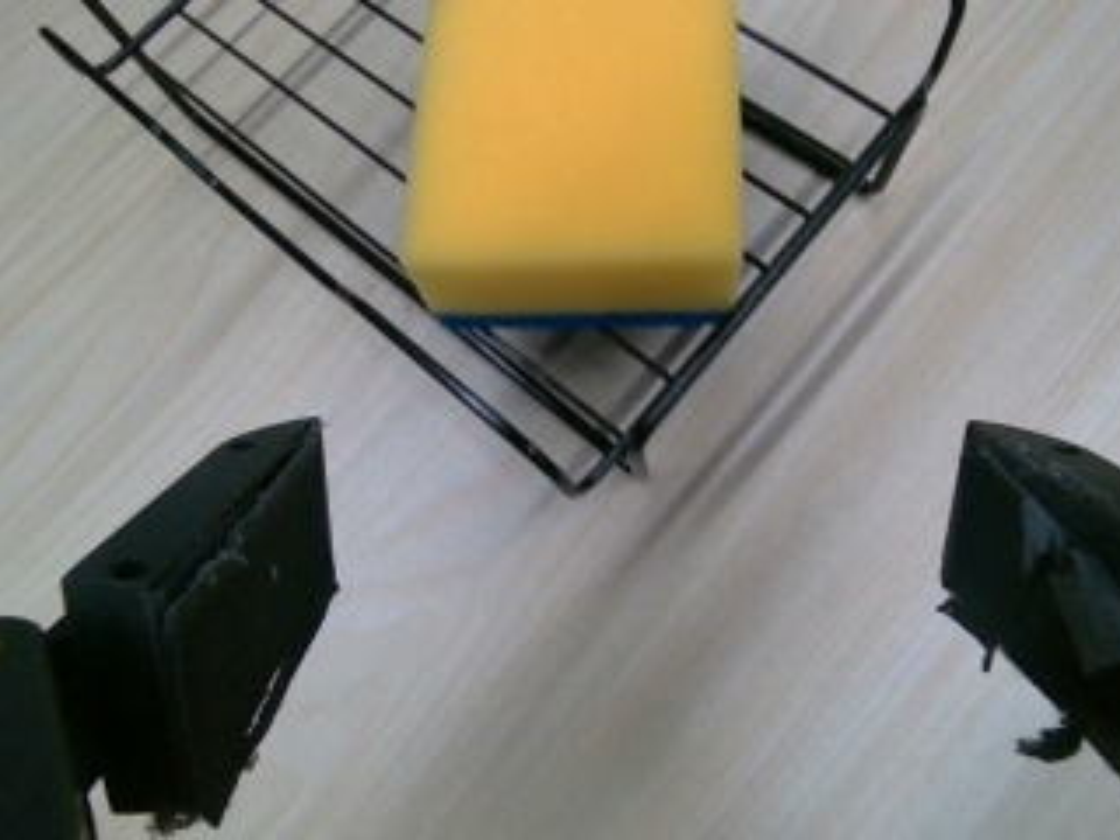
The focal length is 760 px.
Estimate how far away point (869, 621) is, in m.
0.185
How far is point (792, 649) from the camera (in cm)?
18.5
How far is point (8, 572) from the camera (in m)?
0.218
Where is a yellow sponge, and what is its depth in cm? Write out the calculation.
Position in the image: (572, 194)
Opposite edges: (411, 162), (740, 162)
Apparent size = 740 - 411 = 329 px
Real size ≈ 6.7 cm
Distance from the camera = focal length * real size / apparent size = 760 * 6.7 / 329 = 15.5 cm
